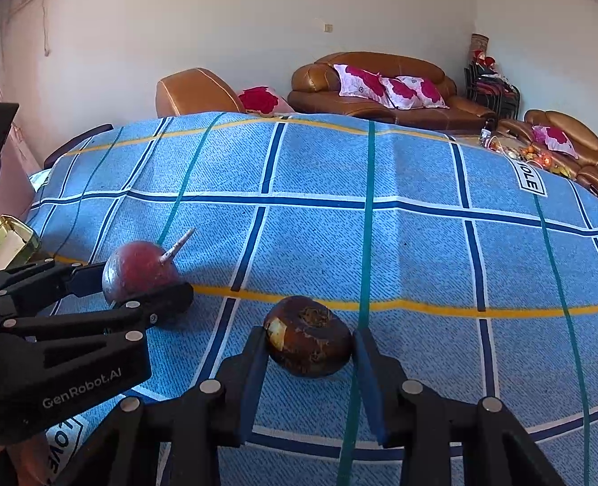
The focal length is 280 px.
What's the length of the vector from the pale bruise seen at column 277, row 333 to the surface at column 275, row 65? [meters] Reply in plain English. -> A straight line from the pale bruise seen at column 277, row 333 to the surface at column 275, row 65 would be 2.650 m long.
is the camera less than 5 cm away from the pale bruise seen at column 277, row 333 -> nope
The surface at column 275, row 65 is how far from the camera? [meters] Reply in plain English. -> Measured from the camera, the surface at column 275, row 65 is 2.149 m away.
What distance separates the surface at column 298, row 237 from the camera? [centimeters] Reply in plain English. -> Seen from the camera, the surface at column 298, row 237 lies at a depth of 19.0 cm.
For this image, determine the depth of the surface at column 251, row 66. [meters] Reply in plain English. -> The estimated depth of the surface at column 251, row 66 from the camera is 2.079 m.
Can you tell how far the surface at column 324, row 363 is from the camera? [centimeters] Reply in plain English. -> Seen from the camera, the surface at column 324, row 363 lies at a depth of 10.0 cm.
